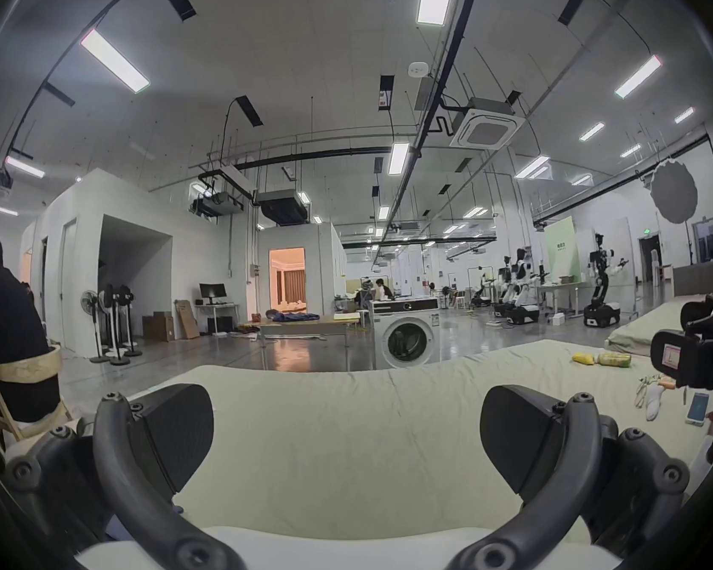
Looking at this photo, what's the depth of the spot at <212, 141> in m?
5.11 metres
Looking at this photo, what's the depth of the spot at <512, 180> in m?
6.33 metres
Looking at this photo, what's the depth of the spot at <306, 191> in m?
8.89 metres
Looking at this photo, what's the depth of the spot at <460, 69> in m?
3.37 metres
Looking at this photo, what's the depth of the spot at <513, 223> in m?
6.24 metres
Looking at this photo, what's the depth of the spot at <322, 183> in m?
8.60 metres
